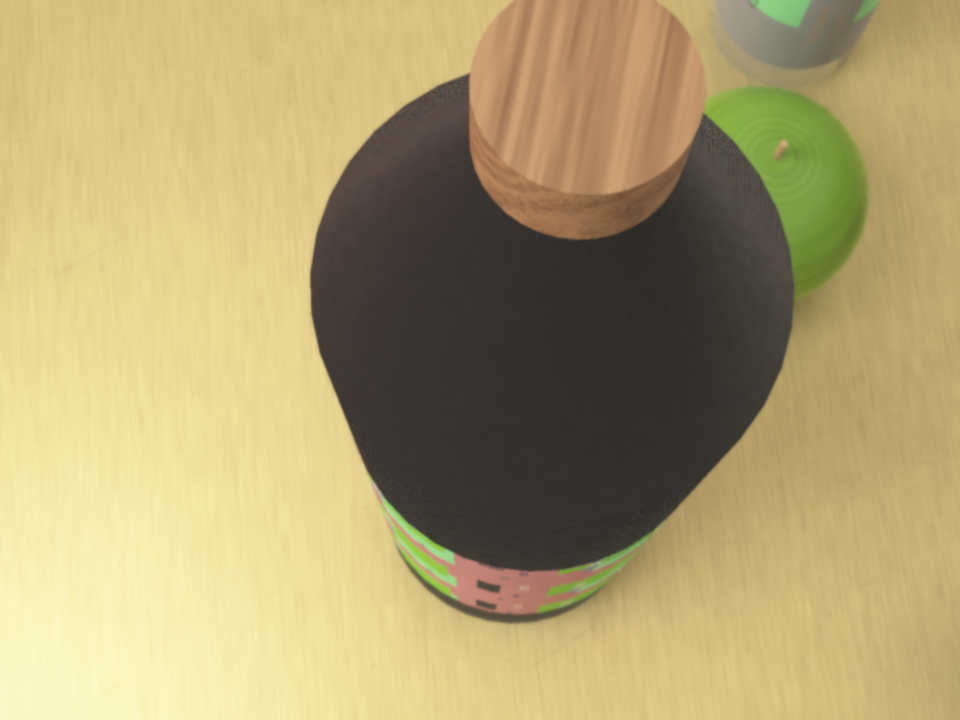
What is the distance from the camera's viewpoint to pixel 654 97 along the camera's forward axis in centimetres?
17.5

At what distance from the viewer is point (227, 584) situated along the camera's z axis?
46.7 centimetres

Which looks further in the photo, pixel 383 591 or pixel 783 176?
pixel 383 591

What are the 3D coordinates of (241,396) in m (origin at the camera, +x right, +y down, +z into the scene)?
(-0.083, 0.013, 0.484)

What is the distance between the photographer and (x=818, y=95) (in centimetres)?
51.5

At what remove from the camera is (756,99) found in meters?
0.45

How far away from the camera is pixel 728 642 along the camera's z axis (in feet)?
1.52

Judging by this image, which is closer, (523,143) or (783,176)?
(523,143)

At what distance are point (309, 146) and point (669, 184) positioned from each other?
1.127 ft

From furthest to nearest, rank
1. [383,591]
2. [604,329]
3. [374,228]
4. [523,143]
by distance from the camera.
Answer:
[383,591], [374,228], [604,329], [523,143]

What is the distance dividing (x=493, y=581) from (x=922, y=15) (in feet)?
1.01

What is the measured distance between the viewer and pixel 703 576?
46.9cm

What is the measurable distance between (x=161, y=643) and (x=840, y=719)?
0.23 meters

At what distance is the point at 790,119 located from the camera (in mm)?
440

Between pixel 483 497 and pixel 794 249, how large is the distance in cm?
23.1

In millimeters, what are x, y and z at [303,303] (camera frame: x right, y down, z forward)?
(-63, -20, 493)

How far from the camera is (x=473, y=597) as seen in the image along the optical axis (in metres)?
0.40

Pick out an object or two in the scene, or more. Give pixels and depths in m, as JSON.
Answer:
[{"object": "bottle", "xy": [549, 304], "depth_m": 0.201}]
